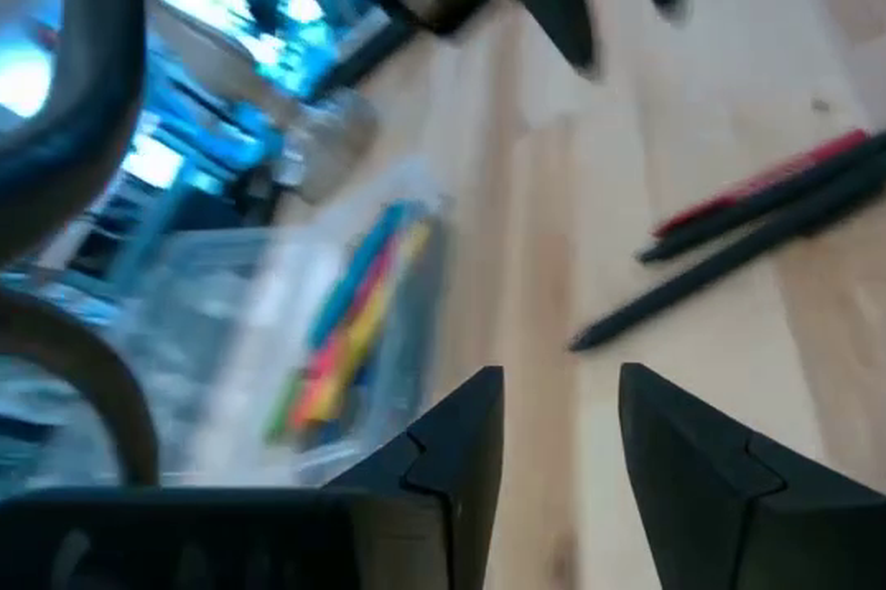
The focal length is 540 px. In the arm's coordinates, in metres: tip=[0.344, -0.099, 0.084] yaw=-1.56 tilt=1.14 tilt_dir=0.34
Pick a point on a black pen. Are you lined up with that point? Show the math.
Black pen: pixel (760, 244)
Going straight down, the gripper lands at: (717, 512)
Gap right in the image ≈ 0.040 m
Gap up in the image ≈ 0.088 m
Image right, in the arm's axes = (cos(yaw), sin(yaw)) = (cos(-1.56), sin(-1.56)) = (0.011, -1.000)
Image up, in the arm's axes = (-sin(yaw), cos(yaw)) = (1.000, 0.011)
Move = gap right × image right + gap up × image up = 0.040 × (0.011, -1.000) + 0.088 × (1.000, 0.011) = (0.088, -0.039) m
Goal = tip + move = (0.344, -0.099) + (0.088, -0.039) = (0.432, -0.138) m
Distance to move = √(0.088² + (-0.039)²) = 0.096 m
Lined up (within 0.02 m)? 0.096 ≥ 0.02, so no
